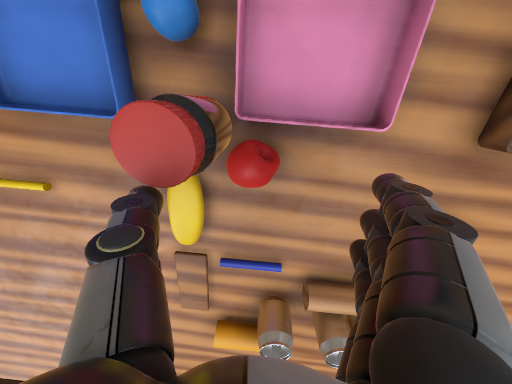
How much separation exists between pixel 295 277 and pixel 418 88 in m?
0.308

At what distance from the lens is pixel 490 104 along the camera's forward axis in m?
0.213

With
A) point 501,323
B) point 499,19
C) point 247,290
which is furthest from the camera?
point 247,290

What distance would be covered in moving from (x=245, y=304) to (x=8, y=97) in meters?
0.450

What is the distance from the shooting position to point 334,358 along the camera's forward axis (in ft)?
0.976

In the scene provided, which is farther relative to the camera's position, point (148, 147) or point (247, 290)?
point (247, 290)

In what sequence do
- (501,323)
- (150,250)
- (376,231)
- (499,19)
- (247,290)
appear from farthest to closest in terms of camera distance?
(247,290)
(499,19)
(376,231)
(150,250)
(501,323)

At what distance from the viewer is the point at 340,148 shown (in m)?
0.241

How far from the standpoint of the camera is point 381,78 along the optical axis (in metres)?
0.206

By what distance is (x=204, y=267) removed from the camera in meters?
0.326

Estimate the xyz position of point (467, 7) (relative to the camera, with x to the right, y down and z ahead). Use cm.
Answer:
(19.8, -17.2, 18.1)

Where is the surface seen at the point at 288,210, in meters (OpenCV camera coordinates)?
(0.047, 0.027, 0.281)

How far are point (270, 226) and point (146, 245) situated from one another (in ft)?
0.712

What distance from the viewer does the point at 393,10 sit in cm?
18.3

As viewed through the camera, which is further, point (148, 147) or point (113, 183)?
point (113, 183)

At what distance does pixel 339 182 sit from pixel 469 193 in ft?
0.563

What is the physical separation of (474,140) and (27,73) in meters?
0.523

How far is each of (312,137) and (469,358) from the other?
0.226m

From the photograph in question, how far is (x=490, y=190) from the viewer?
0.833ft

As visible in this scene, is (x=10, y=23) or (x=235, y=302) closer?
(x=10, y=23)

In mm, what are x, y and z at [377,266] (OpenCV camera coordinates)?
(66, 40, 105)

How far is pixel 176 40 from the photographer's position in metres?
0.184

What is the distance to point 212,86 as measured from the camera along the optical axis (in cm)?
21.9
